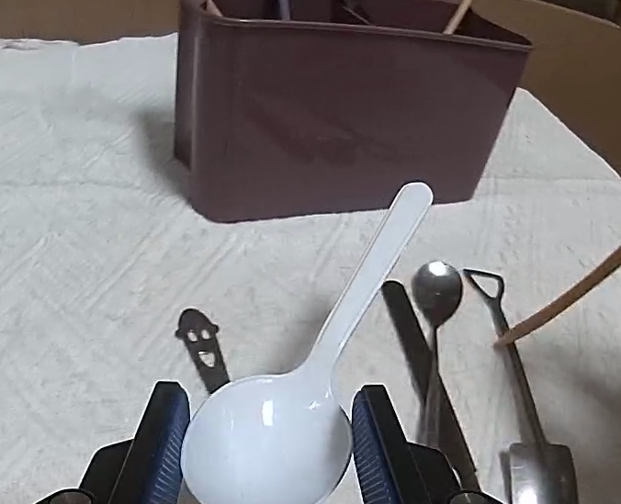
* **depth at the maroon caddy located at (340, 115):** 26.5 centimeters
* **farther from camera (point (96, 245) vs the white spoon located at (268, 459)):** point (96, 245)
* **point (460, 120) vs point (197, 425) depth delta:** 16.6 centimeters
